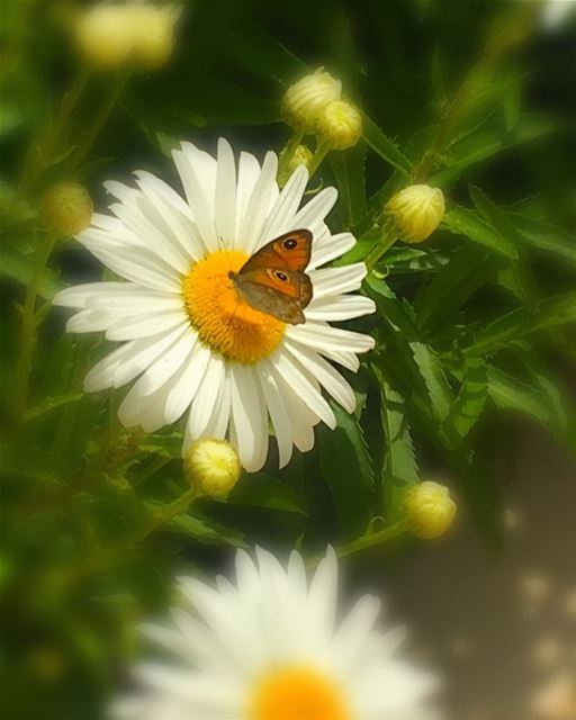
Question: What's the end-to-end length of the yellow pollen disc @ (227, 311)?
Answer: 22 mm

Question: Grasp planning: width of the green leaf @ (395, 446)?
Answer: 6 mm

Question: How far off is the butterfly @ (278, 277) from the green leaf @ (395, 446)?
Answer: 99 mm

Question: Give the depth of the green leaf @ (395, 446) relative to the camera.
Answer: 393 mm

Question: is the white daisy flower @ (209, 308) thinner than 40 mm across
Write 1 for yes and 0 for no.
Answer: 0

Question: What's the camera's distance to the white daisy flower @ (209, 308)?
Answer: 320 mm

